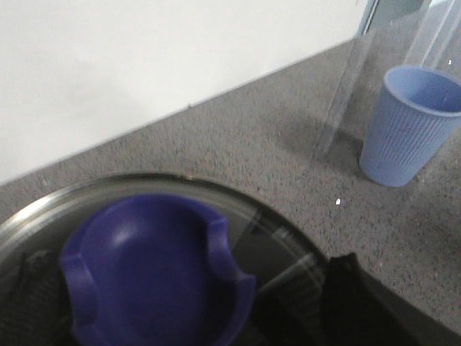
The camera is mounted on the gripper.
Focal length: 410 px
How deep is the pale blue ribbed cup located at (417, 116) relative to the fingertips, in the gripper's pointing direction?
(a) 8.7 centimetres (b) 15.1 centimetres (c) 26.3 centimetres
(c) 26.3 centimetres
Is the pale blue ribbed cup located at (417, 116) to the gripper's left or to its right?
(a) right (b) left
(a) right
